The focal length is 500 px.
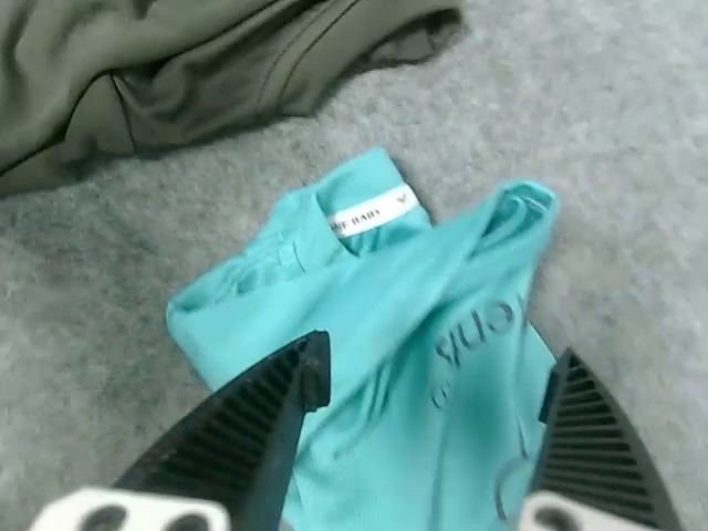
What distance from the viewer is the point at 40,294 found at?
0.688 feet

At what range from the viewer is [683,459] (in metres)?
0.24

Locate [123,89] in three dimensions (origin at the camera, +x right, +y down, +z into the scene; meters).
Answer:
(-0.095, -0.070, 0.197)

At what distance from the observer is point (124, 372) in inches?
8.37

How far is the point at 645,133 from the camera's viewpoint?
0.786 ft

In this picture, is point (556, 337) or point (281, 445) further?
point (556, 337)

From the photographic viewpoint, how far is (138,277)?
0.703ft

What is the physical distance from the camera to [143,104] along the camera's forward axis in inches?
7.87

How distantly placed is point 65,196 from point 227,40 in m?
0.10

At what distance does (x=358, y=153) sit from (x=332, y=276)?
0.06m

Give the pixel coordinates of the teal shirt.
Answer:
(387, 288)

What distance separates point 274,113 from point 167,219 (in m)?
0.07

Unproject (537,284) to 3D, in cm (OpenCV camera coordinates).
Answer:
(8.0, 0.9, 23.2)

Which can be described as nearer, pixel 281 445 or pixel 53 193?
pixel 281 445

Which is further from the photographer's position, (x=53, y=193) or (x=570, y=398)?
(x=53, y=193)

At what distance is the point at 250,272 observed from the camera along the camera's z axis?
20.6 centimetres

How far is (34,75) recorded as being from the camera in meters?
0.20

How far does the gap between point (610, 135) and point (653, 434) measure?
0.14 metres
